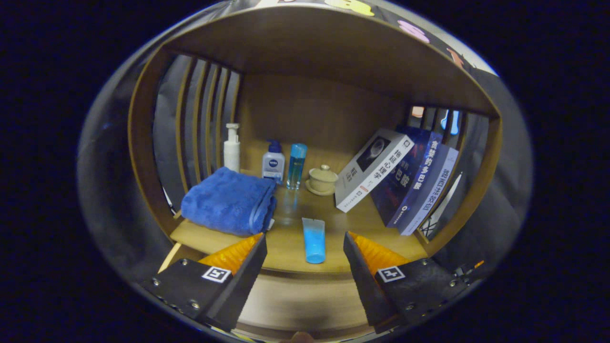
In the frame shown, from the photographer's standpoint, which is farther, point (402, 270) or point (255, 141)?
point (255, 141)

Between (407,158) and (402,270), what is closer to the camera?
(402,270)

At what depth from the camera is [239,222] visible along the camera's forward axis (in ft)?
0.74

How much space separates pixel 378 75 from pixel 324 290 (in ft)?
1.78

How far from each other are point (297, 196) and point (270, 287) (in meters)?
0.27

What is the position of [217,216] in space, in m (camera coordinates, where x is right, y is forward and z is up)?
(-0.150, 0.222, -0.072)

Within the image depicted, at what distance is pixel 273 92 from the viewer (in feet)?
1.22

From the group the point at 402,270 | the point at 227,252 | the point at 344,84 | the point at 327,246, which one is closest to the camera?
the point at 402,270

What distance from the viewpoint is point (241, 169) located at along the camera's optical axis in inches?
19.09

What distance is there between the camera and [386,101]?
0.38 m

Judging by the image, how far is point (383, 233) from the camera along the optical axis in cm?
30.6

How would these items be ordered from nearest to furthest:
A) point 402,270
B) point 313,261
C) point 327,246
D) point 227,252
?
point 402,270 → point 227,252 → point 313,261 → point 327,246

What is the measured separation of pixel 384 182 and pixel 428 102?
0.990 ft

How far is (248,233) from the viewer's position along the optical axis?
0.764 ft

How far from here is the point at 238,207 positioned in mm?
237

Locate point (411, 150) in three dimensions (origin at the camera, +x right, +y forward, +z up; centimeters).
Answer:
(22.9, 28.2, 7.0)

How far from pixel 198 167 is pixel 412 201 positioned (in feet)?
1.54

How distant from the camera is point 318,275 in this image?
8.10 inches

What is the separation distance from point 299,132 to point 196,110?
0.29 metres

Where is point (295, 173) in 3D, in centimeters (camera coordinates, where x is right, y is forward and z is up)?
(-3.3, 41.5, 1.5)

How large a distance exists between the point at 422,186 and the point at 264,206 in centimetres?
31.5

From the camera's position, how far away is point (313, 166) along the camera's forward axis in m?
0.49

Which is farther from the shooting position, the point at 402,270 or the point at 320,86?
the point at 320,86
